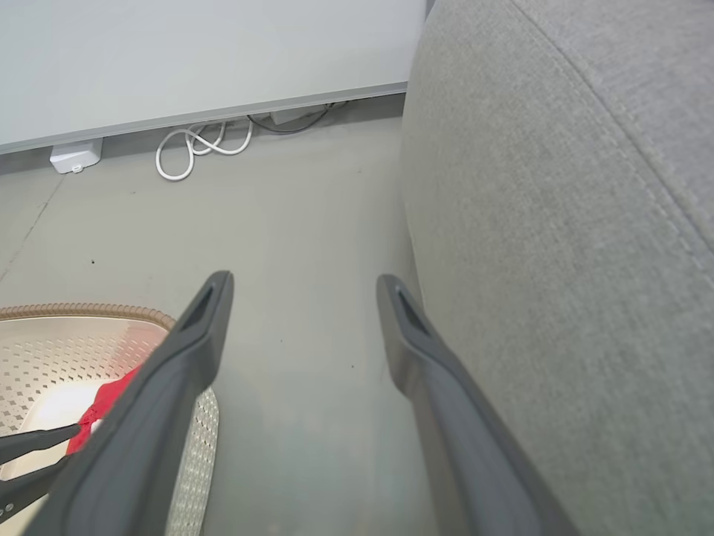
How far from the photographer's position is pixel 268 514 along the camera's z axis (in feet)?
1.146

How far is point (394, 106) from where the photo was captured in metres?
0.750

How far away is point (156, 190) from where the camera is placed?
63.0 cm

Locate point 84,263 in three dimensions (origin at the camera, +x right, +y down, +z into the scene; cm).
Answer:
(-44.6, -0.8, 53.5)

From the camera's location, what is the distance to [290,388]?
421 mm

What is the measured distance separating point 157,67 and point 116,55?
0.065 metres

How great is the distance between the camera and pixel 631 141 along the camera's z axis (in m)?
0.139

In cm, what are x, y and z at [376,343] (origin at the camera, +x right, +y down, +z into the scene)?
(2.3, 9.3, 45.5)

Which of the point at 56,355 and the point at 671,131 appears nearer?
the point at 671,131

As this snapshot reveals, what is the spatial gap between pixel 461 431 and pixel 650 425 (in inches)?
3.18

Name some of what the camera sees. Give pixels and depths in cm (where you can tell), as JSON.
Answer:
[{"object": "basket", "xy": [56, 334], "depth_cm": 33.2}, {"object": "seat", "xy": [616, 222], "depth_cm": 13.4}, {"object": "coiled white cable", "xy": [198, 148]}]

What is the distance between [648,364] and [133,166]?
31.91 inches

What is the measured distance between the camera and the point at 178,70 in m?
0.570

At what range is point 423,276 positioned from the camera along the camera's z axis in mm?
333

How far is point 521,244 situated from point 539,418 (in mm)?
72

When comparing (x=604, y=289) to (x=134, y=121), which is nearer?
(x=604, y=289)

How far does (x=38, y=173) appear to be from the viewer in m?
0.675

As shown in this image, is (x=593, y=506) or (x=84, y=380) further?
(x=84, y=380)
